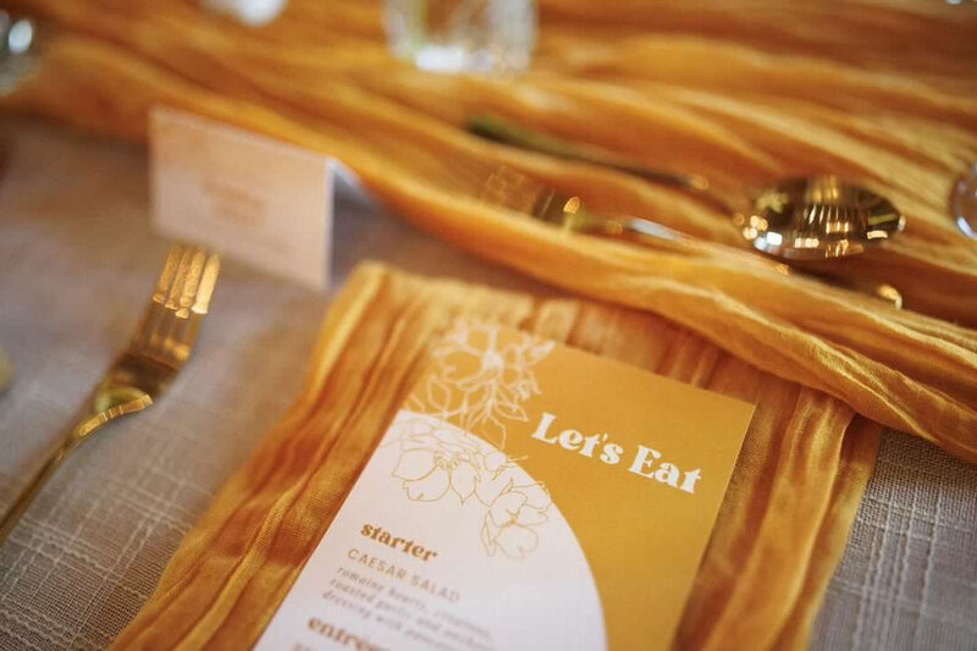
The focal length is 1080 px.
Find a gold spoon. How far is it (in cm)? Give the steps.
Location: (761, 210)
Edges: (468, 126), (897, 232)
Span in pixels = √((897 - 468)² + (232 - 126)²) = 442 px
Physical span ≈ 18.8 cm
Depth = focal length × physical span / span in pixels = 1080 × 18.8 / 442 = 45.9 cm
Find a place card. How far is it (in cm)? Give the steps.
Location: (242, 196)
Edges: (149, 137), (330, 249)
Span in pixels = √((330 - 149)² + (249 - 137)²) = 213 px
Physical span ≈ 9.9 cm
Depth = focal length × physical span / span in pixels = 1080 × 9.9 / 213 = 50.2 cm
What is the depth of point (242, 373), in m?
0.465
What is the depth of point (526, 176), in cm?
50.5
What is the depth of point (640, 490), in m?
0.387
